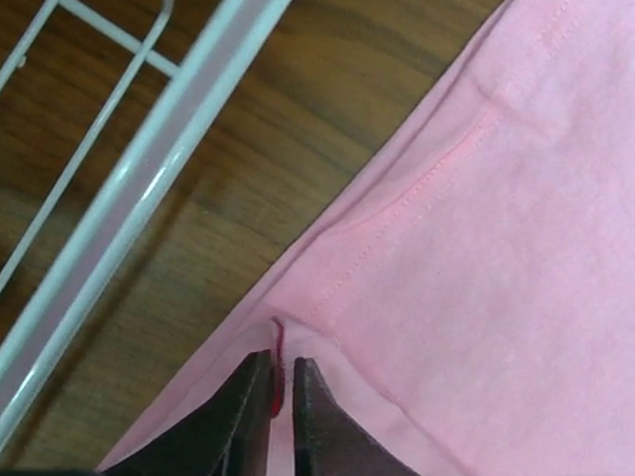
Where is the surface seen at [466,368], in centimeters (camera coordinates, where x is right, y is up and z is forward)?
(5.0, -4.3, 18.2)

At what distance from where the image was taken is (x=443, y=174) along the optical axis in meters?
0.18

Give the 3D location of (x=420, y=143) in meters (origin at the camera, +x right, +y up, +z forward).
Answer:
(0.033, 0.030, 0.183)

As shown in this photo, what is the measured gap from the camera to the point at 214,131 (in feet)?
0.58

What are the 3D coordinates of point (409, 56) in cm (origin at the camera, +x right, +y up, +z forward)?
(3.0, 5.8, 18.3)

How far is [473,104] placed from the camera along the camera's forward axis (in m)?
0.18

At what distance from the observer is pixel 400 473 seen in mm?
74

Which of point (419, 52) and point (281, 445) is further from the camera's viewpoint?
point (419, 52)

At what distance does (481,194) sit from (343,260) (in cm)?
5.0

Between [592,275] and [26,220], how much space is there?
0.18 m

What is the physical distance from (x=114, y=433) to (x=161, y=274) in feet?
0.17

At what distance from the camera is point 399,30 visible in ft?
0.60

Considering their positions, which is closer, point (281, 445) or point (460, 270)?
point (281, 445)

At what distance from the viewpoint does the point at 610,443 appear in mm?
187

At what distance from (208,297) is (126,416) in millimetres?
47

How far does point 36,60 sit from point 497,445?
0.19 metres

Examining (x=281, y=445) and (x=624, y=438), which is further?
(x=624, y=438)

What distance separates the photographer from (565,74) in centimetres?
18.7

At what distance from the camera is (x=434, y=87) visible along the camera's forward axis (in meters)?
0.18

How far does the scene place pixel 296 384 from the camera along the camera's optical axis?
12.2cm

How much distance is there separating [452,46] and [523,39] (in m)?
0.02
